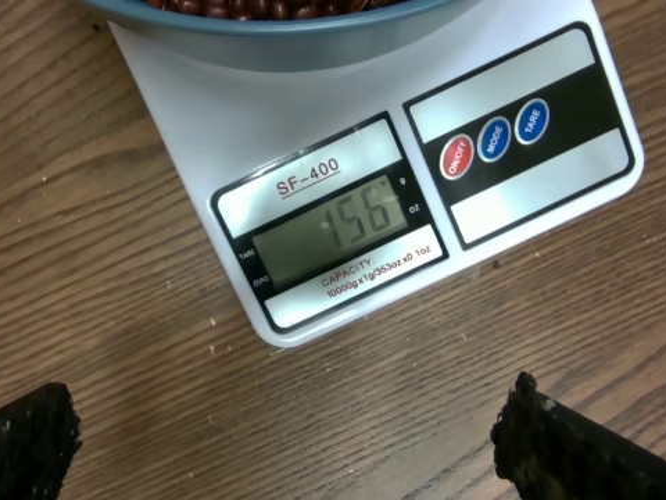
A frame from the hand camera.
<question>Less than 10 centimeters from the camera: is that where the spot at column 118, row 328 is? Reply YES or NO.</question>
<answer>NO</answer>
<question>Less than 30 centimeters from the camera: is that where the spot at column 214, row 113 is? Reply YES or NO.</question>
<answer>YES</answer>
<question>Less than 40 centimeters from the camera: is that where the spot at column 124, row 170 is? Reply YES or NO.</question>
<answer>YES</answer>
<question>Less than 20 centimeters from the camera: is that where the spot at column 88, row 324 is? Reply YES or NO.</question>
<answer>YES</answer>
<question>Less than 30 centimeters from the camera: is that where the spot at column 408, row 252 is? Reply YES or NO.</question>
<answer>YES</answer>
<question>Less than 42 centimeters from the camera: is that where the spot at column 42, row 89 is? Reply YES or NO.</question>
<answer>YES</answer>
